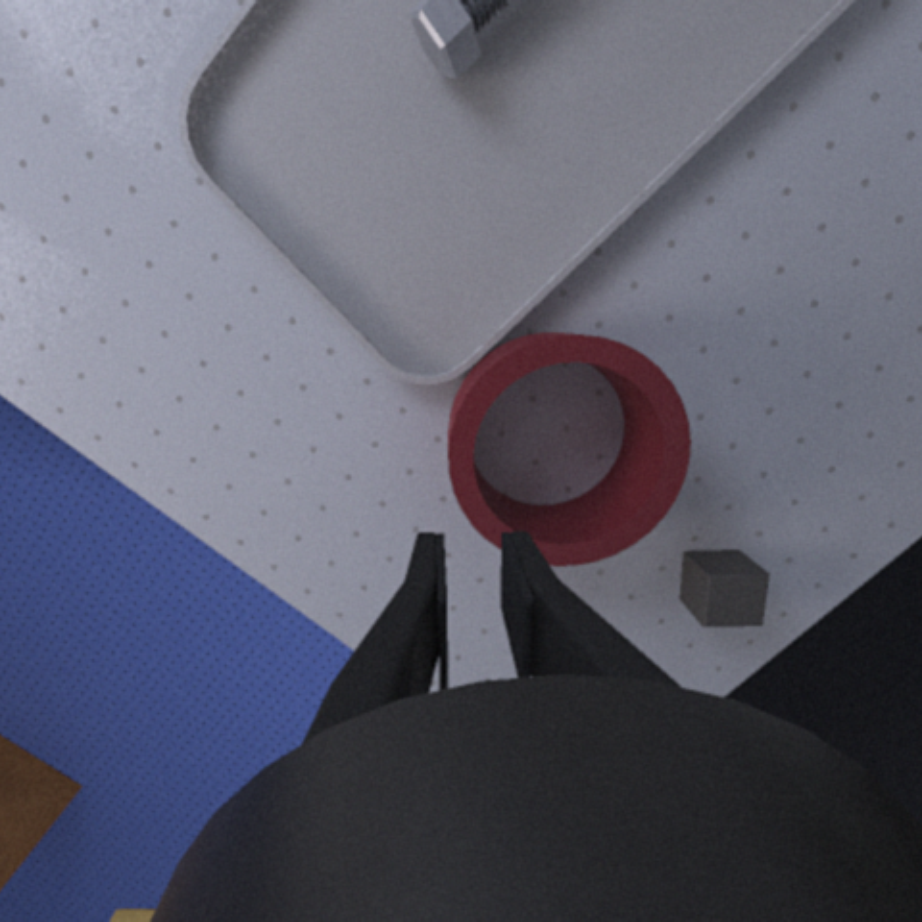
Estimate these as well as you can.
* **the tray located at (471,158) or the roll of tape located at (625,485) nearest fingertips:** roll of tape
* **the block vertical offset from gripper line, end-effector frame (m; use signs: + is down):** 0.054
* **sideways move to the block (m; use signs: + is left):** -0.126
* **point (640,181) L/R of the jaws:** right
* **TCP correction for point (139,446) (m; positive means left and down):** [0.163, -0.005]
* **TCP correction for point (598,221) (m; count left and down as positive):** [-0.061, -0.110]
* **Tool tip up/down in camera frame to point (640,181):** up
